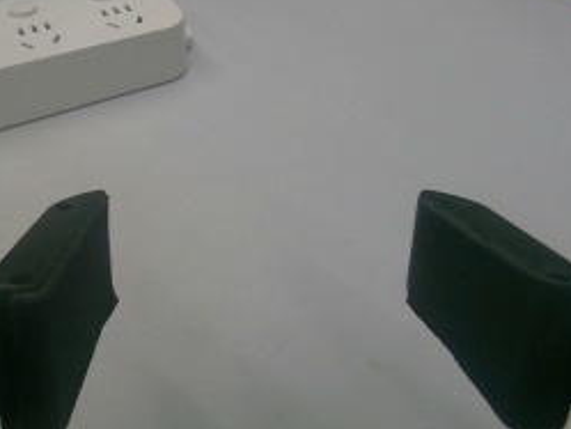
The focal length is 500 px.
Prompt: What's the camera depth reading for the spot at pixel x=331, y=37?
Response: The camera is separated from the spot at pixel x=331, y=37 by 303 mm.

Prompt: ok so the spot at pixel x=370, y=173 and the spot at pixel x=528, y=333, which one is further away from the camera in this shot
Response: When the spot at pixel x=370, y=173 and the spot at pixel x=528, y=333 are compared by camera distance, the farther is the spot at pixel x=370, y=173.

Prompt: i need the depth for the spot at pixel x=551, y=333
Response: From the viewpoint of this photo, the spot at pixel x=551, y=333 is 77 mm away.

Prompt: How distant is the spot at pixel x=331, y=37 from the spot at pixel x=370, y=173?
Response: The vector from the spot at pixel x=370, y=173 to the spot at pixel x=331, y=37 has a length of 119 mm.

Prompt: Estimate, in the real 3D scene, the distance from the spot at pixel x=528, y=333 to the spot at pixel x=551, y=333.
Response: Straight-line distance, the spot at pixel x=528, y=333 to the spot at pixel x=551, y=333: 3 mm.

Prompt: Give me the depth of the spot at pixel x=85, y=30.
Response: In camera coordinates, the spot at pixel x=85, y=30 has a depth of 221 mm.

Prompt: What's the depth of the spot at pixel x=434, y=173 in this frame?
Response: In this image, the depth of the spot at pixel x=434, y=173 is roughly 230 mm.

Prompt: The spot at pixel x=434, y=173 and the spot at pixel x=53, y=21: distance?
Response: In the real scene, the spot at pixel x=434, y=173 and the spot at pixel x=53, y=21 are separated by 192 mm, point to point.

